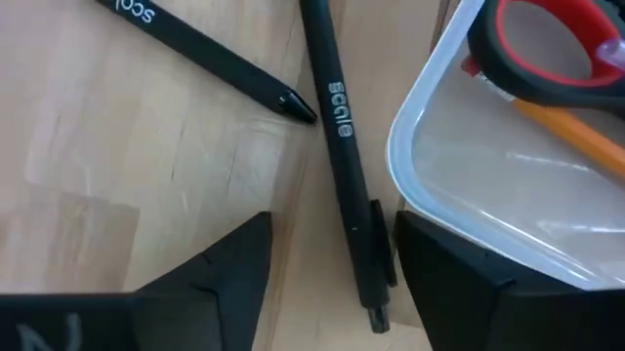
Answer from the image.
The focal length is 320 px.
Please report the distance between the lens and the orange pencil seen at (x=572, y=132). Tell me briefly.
I'd say 0.098 m.
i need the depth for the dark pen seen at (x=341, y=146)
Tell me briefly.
I'd say 0.098 m.
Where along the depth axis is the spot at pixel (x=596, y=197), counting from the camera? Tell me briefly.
Close to 0.103 m.
